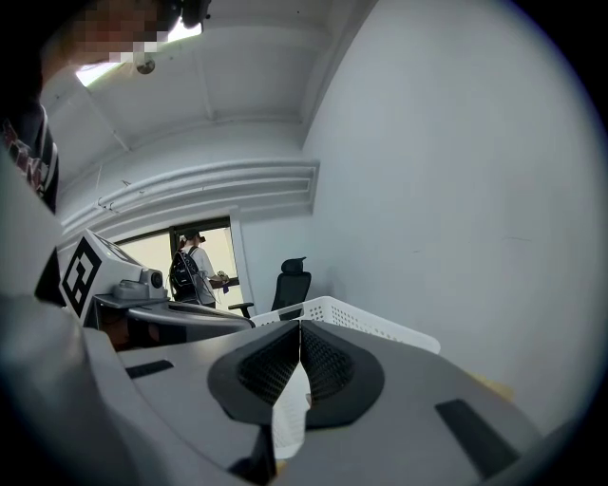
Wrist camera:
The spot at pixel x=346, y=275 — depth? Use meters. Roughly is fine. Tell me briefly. Roughly 1.3 metres.
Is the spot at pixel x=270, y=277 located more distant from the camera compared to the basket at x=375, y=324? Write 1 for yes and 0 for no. 1
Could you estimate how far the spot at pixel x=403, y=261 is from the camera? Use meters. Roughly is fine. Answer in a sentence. That's 0.7 metres.
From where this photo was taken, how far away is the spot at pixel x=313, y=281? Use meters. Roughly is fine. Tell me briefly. Around 1.8 metres.
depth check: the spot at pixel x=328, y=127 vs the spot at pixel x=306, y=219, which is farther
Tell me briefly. The spot at pixel x=306, y=219.
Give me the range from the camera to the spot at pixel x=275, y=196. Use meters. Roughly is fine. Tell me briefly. Around 1.7 metres.
